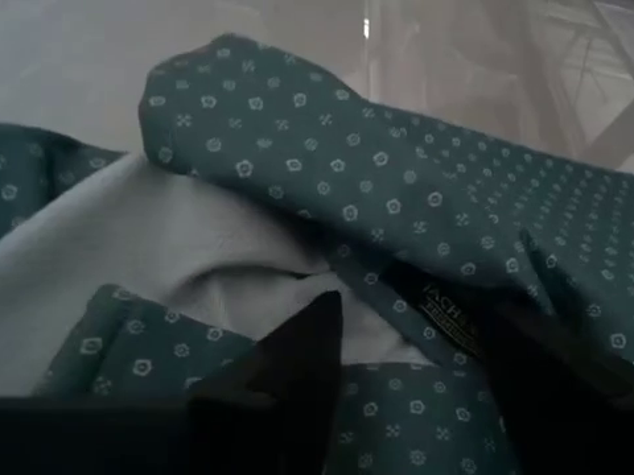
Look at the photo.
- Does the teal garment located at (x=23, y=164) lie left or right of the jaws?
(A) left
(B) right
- (A) left
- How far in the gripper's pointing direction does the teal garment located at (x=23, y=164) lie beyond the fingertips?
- 0.012 meters
